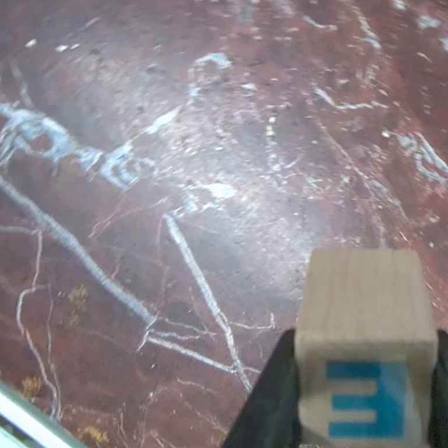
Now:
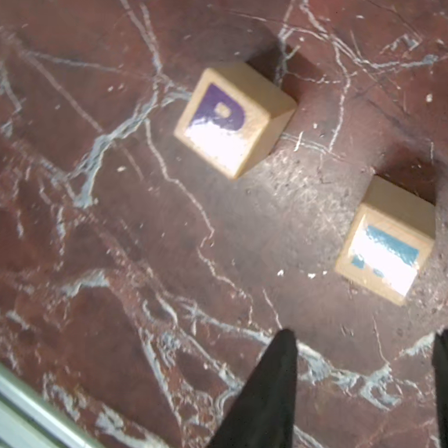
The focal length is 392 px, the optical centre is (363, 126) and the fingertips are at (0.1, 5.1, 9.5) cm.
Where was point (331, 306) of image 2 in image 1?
[79, 80]
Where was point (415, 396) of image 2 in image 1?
[152, 174]
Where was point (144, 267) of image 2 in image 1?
out of view
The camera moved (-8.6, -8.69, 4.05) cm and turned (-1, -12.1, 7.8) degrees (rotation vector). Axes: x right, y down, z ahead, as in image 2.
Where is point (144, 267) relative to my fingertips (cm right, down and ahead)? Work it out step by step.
In image 1: out of view, so can't triangulate
Estimated depth ≈ 19.9 cm
Right of the camera ≈ -11.1 cm
Down from the camera ≈ 6.7 cm
Offset = (right, down, depth) - fingertips = (-11.1, 6.7, 19.9) - (0.1, 5.1, 9.5) = (-11.2, 1.6, 10.4) cm
Would the fingertips close on that exact spot? no
